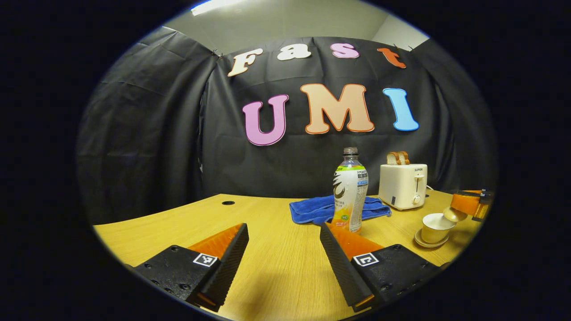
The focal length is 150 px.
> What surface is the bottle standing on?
The bottle is standing on a light wooden table.
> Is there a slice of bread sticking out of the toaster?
Yes, bread is sticking out of the top of the toaster.
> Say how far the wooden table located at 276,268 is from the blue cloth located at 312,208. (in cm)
roughly 25.6 centimeters
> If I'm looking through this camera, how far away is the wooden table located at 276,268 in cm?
roughly 16.8 centimeters
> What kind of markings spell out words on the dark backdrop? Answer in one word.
Letters
